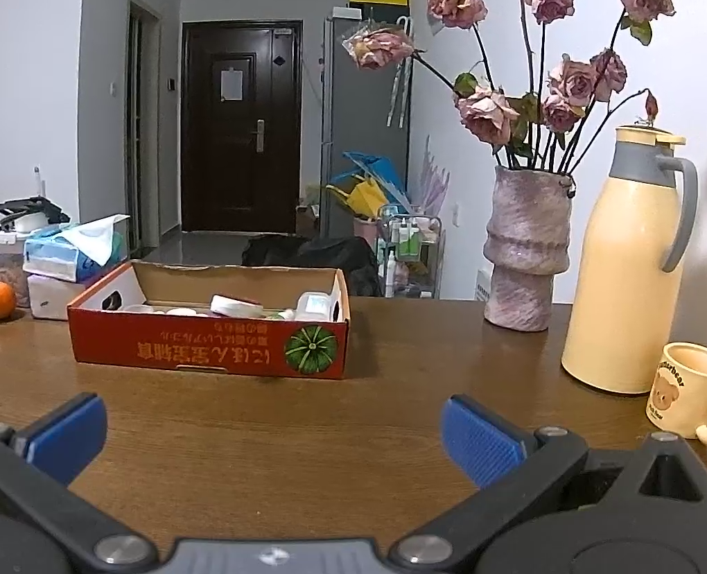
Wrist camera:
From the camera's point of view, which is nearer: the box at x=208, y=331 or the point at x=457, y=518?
the point at x=457, y=518

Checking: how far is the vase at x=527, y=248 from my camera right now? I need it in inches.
28.6 inches

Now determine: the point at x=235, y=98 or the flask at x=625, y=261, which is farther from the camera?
the point at x=235, y=98

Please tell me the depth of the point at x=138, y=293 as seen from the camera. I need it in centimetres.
74.9 centimetres

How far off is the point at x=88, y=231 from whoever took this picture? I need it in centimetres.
71.1 centimetres

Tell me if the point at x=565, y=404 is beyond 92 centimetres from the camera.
no

